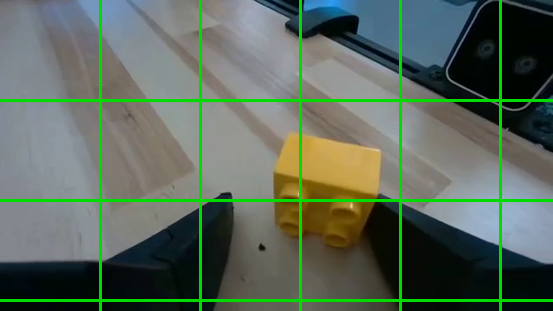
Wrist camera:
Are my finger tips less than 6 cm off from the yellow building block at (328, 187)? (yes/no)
Yes.
